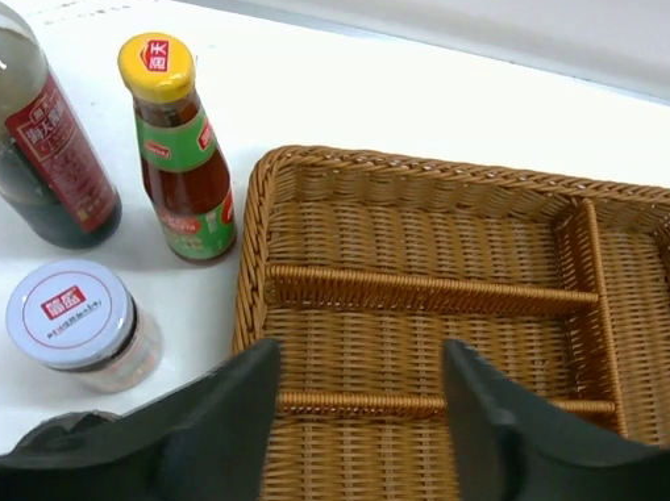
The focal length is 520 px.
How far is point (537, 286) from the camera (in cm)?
44.7
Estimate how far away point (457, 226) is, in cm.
44.8
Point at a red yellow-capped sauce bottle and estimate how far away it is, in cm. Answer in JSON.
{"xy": [182, 162], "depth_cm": 28.0}
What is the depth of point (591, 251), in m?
0.411
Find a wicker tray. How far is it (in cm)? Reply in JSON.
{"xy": [591, 287], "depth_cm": 40.9}
